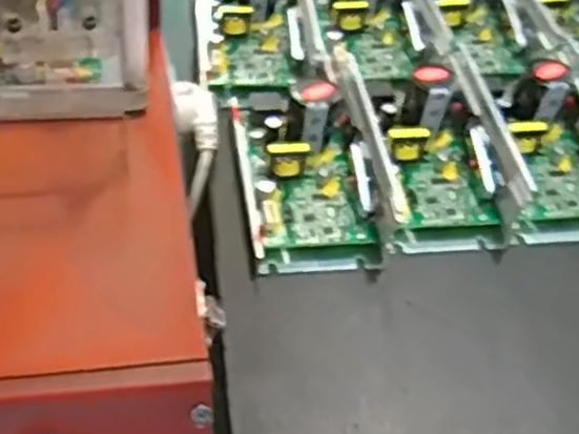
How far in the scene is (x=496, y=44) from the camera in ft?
1.818

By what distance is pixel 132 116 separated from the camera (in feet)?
1.213

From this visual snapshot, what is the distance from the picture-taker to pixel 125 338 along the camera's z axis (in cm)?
29.5

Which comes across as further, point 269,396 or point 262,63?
point 262,63

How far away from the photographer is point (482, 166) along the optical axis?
452mm

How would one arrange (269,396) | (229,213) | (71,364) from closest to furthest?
(71,364)
(269,396)
(229,213)

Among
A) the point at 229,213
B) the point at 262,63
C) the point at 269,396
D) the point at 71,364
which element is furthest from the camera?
the point at 262,63

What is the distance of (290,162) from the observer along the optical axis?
0.444m

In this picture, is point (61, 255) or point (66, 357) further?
point (61, 255)

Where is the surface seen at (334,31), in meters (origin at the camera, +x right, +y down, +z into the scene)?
(0.031, -0.131, 0.539)

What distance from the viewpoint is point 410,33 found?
0.534 m

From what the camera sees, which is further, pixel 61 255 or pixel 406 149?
pixel 406 149

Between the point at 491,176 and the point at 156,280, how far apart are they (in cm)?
22.3

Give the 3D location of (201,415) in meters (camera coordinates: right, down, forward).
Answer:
(-0.034, 0.076, 0.291)

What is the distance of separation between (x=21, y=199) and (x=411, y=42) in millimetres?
311

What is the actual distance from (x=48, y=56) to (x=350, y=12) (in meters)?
0.262

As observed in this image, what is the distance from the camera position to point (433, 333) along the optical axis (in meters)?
0.412

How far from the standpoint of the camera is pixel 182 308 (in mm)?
306

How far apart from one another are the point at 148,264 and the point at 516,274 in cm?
22.4

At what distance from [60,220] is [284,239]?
138 millimetres

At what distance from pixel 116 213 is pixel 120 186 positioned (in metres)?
0.015

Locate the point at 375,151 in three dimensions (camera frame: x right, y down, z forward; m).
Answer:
(0.048, -0.037, 0.434)

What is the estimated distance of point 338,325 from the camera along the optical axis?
410 mm
